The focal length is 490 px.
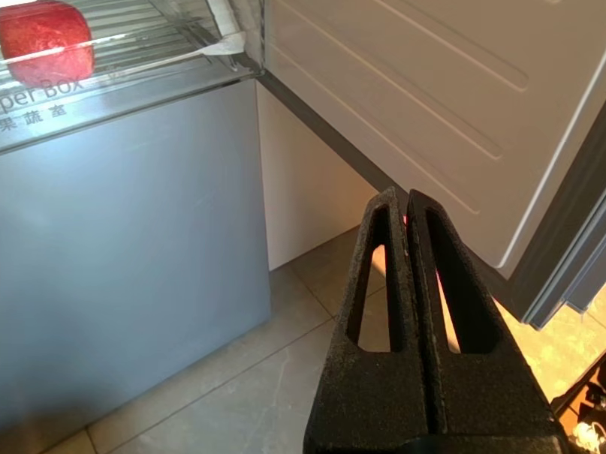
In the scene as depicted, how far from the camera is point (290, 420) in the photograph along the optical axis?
1.093m

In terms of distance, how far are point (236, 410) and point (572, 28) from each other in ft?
3.451

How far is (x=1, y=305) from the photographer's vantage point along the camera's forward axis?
2.487ft

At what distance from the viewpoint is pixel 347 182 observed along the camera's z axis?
1.162 metres

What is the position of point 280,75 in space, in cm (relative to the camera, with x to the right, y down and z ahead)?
(-2.3, -16.1, 51.8)

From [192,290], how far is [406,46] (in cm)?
74.7

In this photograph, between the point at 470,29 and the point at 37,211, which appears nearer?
the point at 470,29

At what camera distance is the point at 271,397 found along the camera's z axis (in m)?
1.126

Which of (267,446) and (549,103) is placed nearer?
(549,103)

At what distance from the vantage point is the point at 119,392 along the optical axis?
41.68 inches

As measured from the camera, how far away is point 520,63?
0.878 ft

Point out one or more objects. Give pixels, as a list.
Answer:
- fruit (44, 40)

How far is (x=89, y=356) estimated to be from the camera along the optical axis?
0.934 m

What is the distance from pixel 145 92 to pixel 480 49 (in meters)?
0.502

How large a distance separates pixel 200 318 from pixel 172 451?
0.289 metres

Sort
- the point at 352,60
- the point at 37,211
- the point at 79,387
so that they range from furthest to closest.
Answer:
1. the point at 79,387
2. the point at 37,211
3. the point at 352,60

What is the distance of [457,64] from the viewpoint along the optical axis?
307mm

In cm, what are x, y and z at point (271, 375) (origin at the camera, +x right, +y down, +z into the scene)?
(-7.2, 35.0, 116.0)
